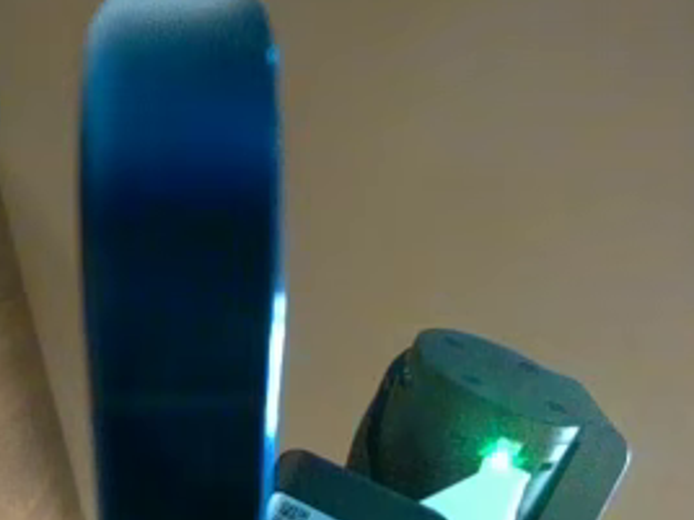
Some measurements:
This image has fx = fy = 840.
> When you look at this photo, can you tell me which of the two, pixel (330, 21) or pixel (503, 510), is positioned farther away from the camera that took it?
Pixel (330, 21)
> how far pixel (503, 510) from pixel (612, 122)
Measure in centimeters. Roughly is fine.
72 centimeters
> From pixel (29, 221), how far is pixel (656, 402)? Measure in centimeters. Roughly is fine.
66 centimeters
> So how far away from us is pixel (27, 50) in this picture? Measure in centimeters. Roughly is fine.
87 centimeters
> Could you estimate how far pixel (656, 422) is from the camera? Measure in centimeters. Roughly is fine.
87 centimeters
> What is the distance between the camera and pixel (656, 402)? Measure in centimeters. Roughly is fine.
87 centimeters
